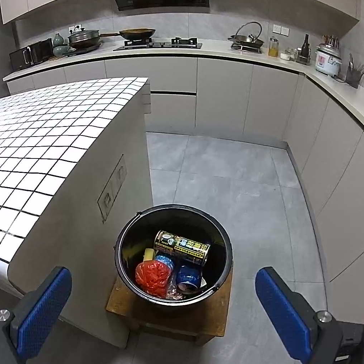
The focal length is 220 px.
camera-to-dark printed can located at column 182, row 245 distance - 498 mm
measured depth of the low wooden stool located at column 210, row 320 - 531 mm
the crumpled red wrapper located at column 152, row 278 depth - 464 mm
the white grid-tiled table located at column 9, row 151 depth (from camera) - 355 mm
